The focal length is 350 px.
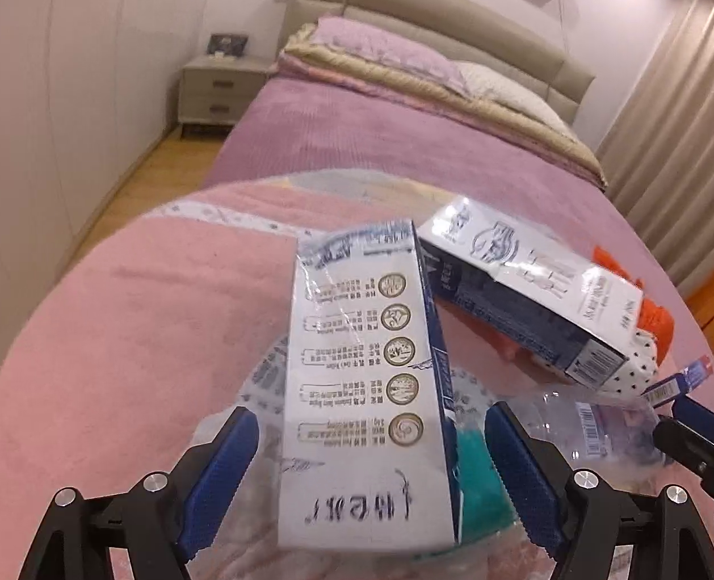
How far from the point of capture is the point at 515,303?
15.1 cm

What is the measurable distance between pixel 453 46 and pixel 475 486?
80.47 inches

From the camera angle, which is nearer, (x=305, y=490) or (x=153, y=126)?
(x=305, y=490)

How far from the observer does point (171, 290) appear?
16.0cm

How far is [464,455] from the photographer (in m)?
0.12

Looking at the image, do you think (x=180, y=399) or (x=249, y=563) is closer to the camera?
(x=249, y=563)

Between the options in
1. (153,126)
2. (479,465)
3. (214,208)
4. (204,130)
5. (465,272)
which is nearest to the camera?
(479,465)

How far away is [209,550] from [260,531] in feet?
0.07

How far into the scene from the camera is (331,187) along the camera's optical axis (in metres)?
0.27

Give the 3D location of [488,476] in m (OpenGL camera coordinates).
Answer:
(0.051, -0.072, -0.115)

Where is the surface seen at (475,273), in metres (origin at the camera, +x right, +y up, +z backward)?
(0.056, 0.008, -0.160)

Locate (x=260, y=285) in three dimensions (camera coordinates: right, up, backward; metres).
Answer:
(-0.050, 0.003, -0.178)

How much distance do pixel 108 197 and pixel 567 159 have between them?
2.12m

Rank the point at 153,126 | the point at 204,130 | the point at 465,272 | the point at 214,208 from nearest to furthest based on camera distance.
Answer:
1. the point at 465,272
2. the point at 214,208
3. the point at 153,126
4. the point at 204,130

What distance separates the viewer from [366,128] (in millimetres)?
914

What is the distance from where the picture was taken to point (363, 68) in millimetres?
1157

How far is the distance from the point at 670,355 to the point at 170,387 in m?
0.45

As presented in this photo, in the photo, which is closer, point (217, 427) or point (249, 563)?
point (249, 563)

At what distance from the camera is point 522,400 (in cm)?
13.6

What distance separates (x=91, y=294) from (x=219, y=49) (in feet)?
6.91

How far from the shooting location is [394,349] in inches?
4.68

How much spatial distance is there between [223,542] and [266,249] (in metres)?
0.15

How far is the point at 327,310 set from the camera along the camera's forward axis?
0.14 metres
